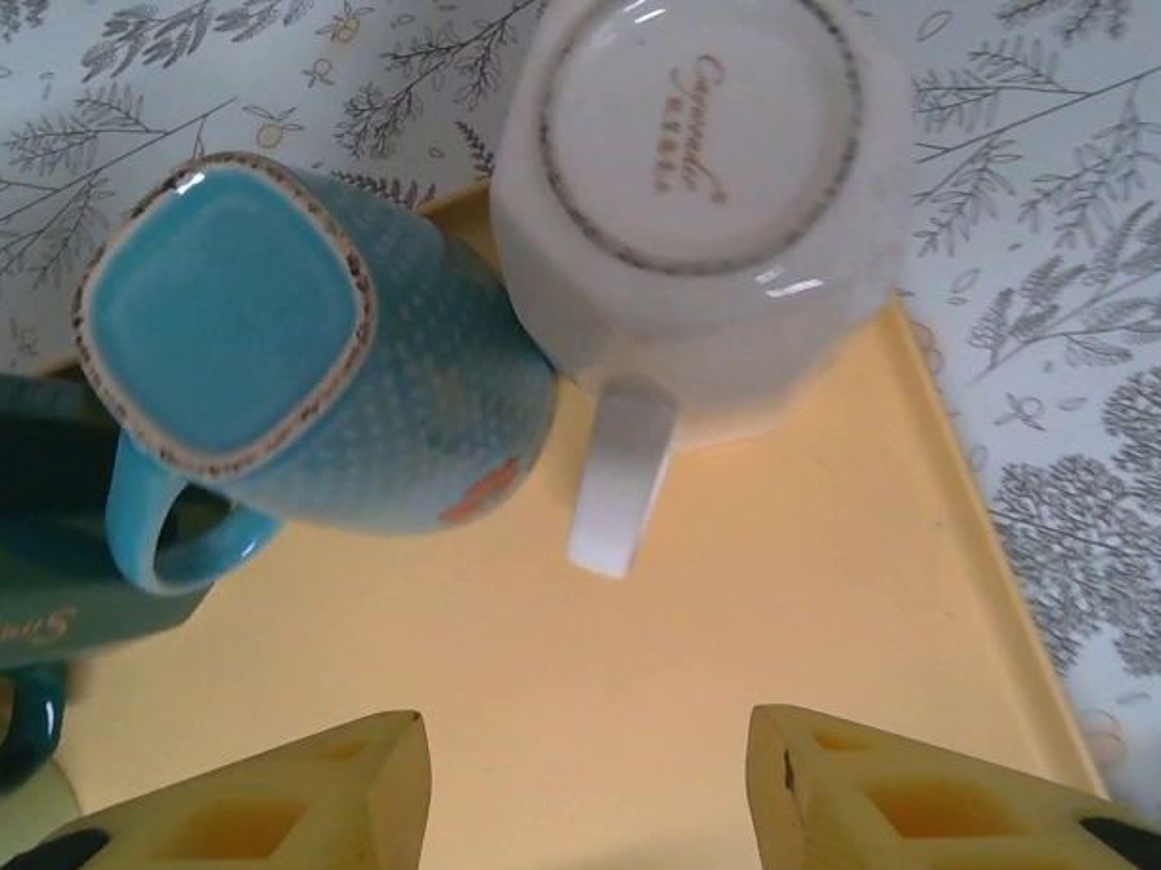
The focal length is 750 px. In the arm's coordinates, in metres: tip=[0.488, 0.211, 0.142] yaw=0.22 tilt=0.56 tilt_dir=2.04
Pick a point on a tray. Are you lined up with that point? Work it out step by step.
Tray: at (766, 576)
Going straight down, the gripper lands at: (651, 626)
Error right in the image ≈ 0.032 m
Error up in the image ≈ 0.013 m
Image right, in the arm's axes = (cos(yaw), sin(yaw)) = (cos(0.22), sin(0.22)) = (0.976, 0.218)
Image up, in the arm's axes = (-sin(yaw), cos(yaw)) = (-0.218, 0.976)
Move = error right × image right + error up × image up = 0.032 × (0.976, 0.218) + 0.013 × (-0.218, 0.976) = (0.028, 0.020) m
Target = tip + move = (0.488, 0.211) + (0.028, 0.020) = (0.516, 0.231) m
Length of the move = √(0.028² + 0.020²) = 0.034 m
Lined up (within 0.02 m)? 0.034 ≥ 0.02, so no
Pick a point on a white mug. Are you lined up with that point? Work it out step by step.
White mug: at (699, 192)
Going straight down, the gripper lands at: (651, 626)
Error right in the image ≈ 0.016 m
Error up in the image ≈ 0.075 m
Image right, in the arm's axes = (cos(yaw), sin(yaw)) = (cos(0.22), sin(0.22)) = (0.976, 0.218)
Image up, in the arm's axes = (-sin(yaw), cos(yaw)) = (-0.218, 0.976)
Move = error right × image right + error up × image up = 0.016 × (0.976, 0.218) + 0.075 × (-0.218, 0.976) = (-0.001, 0.077) m
Target = tip + move = (0.488, 0.211) + (-0.001, 0.077) = (0.487, 0.288) m
Length of the move = √((-0.001)² + 0.077²) = 0.077 m
Lined up (within 0.02 m)? 0.077 ≥ 0.02, so no
